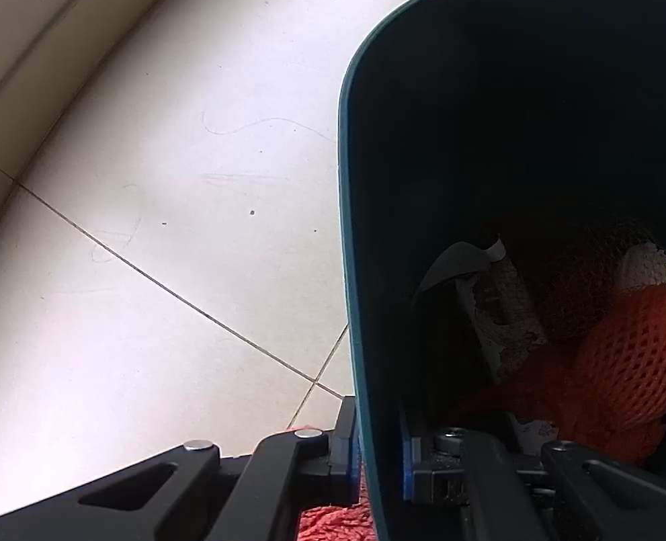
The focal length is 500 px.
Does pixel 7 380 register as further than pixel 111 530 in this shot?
Yes

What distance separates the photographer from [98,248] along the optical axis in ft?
1.551

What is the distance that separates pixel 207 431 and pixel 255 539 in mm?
352

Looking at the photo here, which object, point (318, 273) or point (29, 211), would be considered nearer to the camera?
point (318, 273)

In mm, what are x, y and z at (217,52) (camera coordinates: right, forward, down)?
(-137, 535, -251)

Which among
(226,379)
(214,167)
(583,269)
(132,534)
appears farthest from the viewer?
(214,167)

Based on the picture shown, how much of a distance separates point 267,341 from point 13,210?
376 mm

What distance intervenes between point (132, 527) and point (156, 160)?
48.0 cm

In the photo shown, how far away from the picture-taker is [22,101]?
0.502 meters

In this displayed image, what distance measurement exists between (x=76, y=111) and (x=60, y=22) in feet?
0.387

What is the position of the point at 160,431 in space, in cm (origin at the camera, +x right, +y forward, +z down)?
(-15.0, 40.0, 13.5)

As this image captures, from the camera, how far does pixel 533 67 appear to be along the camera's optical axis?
0.181 metres

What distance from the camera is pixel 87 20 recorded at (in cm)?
53.0

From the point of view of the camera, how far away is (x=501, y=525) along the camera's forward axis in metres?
0.068

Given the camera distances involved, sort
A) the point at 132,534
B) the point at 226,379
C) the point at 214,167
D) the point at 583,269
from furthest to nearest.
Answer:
the point at 214,167, the point at 226,379, the point at 583,269, the point at 132,534

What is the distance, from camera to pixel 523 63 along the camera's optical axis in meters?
0.178

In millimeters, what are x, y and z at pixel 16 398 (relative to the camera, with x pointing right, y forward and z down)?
(-333, 438, 126)

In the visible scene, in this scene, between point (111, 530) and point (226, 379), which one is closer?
point (111, 530)

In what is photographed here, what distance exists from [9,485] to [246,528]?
50.4 cm

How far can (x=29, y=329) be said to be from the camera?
45.9cm

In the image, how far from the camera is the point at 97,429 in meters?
0.411

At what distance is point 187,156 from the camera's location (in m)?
0.488

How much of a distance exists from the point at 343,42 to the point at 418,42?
39.3cm
